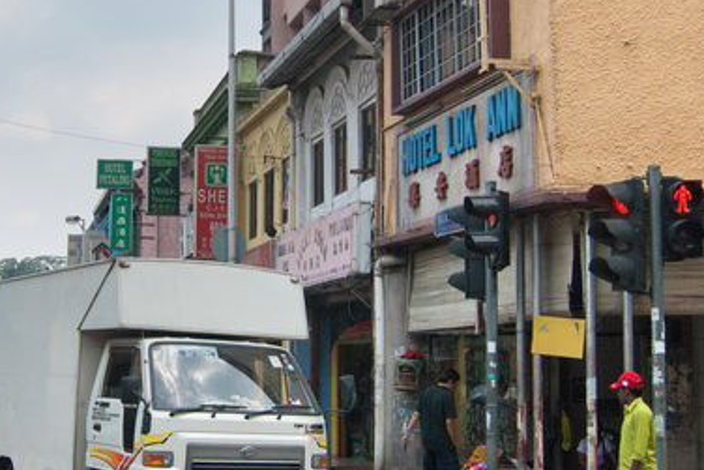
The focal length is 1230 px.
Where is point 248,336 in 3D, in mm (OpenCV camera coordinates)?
(-994, 961, 11726)

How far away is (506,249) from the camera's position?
540 inches

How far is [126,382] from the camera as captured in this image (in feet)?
35.7

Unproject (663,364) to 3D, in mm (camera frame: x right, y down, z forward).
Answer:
(2943, 1227, 12310)

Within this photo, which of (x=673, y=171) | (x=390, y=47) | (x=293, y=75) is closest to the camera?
(x=673, y=171)

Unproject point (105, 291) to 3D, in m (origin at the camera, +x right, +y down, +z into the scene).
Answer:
(-2.29, 0.53, 11.30)

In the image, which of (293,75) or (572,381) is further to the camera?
(293,75)

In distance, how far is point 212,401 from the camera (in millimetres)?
10868

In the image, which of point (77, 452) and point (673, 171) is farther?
point (673, 171)

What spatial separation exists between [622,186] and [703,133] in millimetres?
2672

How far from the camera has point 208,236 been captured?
100ft

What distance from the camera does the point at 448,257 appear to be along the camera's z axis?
17.7 m

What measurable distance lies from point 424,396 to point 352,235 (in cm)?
549

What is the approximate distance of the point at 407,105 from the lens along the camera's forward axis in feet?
60.6

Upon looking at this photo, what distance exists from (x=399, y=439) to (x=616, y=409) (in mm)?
4906

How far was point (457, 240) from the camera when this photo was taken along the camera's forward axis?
47.7ft

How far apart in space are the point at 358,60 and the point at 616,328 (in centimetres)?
840

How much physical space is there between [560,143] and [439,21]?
13.0ft

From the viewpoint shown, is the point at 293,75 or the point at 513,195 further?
the point at 293,75

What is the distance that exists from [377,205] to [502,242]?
6.73m

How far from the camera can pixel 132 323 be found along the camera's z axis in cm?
1102

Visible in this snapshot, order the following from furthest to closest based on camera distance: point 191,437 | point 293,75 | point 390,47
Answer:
point 293,75 > point 390,47 > point 191,437

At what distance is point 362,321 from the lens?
76.7ft
